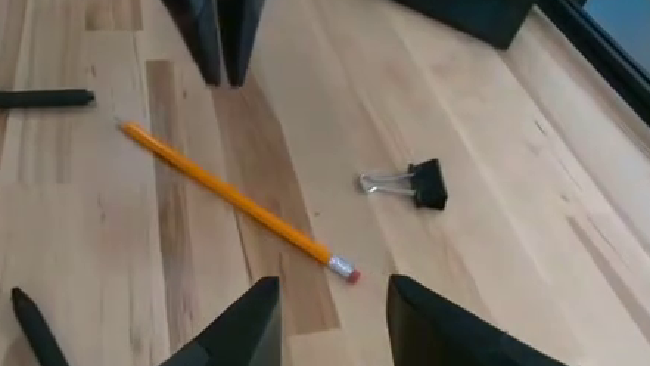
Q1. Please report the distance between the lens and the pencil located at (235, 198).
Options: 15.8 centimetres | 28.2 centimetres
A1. 28.2 centimetres

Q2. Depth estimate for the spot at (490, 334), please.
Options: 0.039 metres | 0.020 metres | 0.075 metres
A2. 0.075 metres

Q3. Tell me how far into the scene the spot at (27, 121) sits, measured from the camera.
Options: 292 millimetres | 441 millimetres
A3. 292 millimetres

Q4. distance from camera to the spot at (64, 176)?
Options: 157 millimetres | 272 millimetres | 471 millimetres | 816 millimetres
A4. 272 millimetres

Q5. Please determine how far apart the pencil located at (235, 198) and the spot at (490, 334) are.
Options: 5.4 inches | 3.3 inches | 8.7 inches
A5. 8.7 inches

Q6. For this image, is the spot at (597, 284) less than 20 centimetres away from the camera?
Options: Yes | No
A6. No

